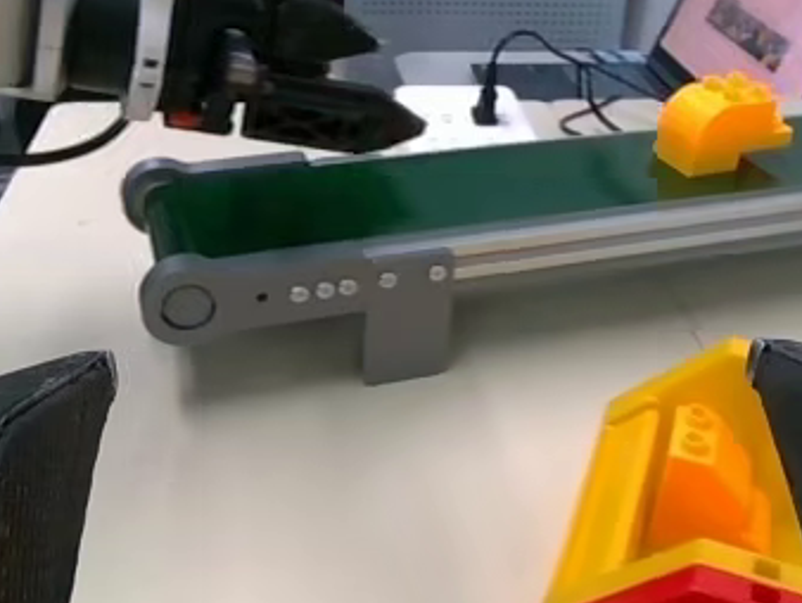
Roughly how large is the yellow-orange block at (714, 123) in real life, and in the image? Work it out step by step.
True span ≈ 4.9 cm
Edge pixels: (696, 84), (736, 168)
Span in the image = √((736 − 696)² + (168 − 84)²) = 93 px
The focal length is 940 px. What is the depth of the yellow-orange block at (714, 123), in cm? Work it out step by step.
Depth = focal length × true span / span in the image = 940 × 4.9 / 93 = 49.5 cm
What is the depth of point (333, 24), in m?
0.387
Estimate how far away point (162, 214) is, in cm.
42.4
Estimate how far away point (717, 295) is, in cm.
50.1
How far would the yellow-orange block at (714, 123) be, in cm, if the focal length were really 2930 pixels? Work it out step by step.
Depth = focal length × true span / span in the image = 2930 × 4.9 / 93 = 154.4 cm
